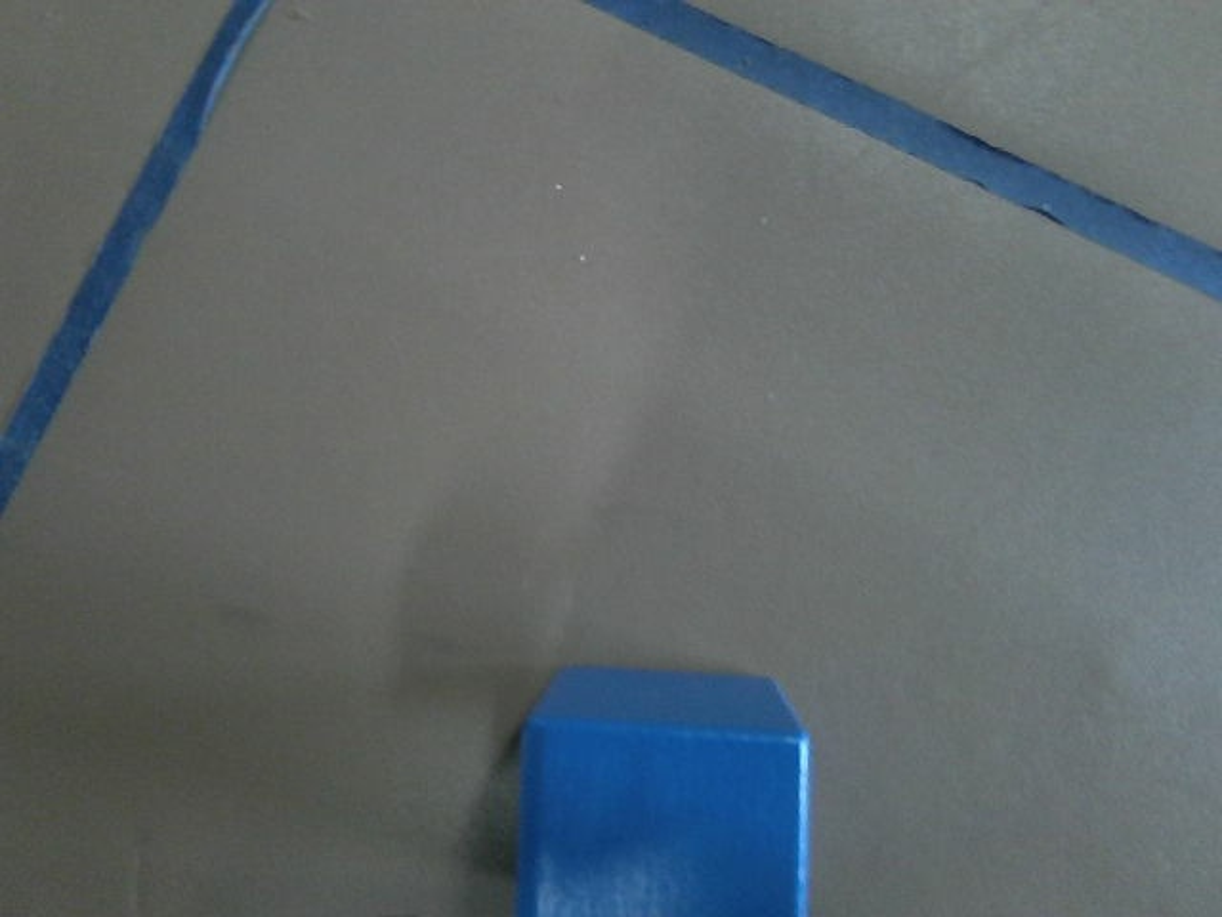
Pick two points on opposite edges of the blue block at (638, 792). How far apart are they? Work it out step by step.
Real size: about 4.9 cm
Endpoints: (522, 792), (808, 792)
Size in the image = 808 - 522 = 286 px
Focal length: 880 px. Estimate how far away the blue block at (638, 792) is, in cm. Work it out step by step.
Distance from the camera = focal length * real size / size in the image = 880 * 4.9 / 286 = 15.1 cm
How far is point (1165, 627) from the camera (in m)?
0.19
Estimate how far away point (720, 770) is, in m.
0.15
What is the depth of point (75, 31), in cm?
21.9
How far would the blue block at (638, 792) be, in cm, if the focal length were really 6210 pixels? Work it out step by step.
Distance from the camera = focal length * real size / size in the image = 6210 * 4.9 / 286 = 106.4 cm
